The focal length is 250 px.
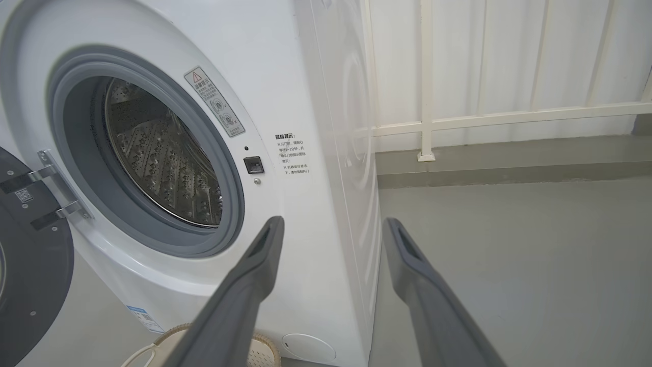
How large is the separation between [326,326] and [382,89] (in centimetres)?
85.6

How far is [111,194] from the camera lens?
1.416 ft

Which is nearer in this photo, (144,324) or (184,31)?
(184,31)

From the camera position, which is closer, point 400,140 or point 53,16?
point 53,16

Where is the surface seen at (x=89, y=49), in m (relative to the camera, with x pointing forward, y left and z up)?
(0.276, 0.268, 0.155)

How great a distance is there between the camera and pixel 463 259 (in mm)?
680

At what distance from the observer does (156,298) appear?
51.1 centimetres

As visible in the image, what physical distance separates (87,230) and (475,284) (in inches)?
33.21

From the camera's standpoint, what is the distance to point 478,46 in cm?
82.3

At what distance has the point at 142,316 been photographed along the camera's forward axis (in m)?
0.588

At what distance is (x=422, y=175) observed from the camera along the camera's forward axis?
0.994m

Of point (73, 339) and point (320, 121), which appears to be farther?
point (73, 339)

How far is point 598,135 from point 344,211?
1.242 meters

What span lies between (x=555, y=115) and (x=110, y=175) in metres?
1.258

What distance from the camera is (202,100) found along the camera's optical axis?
0.894 ft

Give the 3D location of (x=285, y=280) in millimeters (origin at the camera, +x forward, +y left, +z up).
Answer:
(369, 55, -143)

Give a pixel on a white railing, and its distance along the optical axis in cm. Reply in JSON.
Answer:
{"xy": [426, 77], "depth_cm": 88.6}

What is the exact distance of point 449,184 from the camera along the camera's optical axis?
1.008 meters
